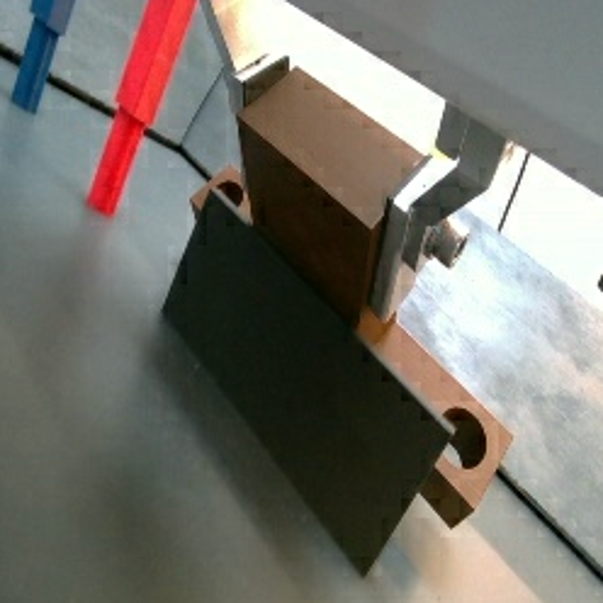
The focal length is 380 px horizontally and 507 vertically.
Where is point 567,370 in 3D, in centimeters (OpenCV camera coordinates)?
(25.2, 4.9, 35.9)

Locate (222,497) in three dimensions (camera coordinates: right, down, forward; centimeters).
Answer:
(-2.4, 4.5, 11.4)

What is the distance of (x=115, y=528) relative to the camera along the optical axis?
0.087 meters

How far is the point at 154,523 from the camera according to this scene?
9.4 centimetres

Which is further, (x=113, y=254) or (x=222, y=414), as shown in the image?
(x=113, y=254)

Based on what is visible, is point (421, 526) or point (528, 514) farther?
point (528, 514)

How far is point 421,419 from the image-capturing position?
12.1cm

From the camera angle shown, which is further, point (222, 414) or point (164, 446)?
point (222, 414)

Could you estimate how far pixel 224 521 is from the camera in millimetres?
108

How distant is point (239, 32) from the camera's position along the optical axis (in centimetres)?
13.2

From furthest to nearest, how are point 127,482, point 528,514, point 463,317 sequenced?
point 463,317 → point 528,514 → point 127,482

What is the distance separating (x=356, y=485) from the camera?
13.0 cm

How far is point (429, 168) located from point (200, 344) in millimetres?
106

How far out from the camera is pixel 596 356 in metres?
0.367

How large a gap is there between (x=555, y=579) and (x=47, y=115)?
0.414 meters

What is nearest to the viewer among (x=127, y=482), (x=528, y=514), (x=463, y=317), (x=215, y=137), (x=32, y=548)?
(x=32, y=548)

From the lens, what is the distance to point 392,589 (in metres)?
0.131

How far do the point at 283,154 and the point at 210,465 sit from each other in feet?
0.258

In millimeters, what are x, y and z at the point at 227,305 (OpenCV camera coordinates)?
(-31, 1, 157)

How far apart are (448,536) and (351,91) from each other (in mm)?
542

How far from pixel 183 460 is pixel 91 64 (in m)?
0.380

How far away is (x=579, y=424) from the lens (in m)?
0.335

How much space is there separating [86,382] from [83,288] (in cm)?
4.7
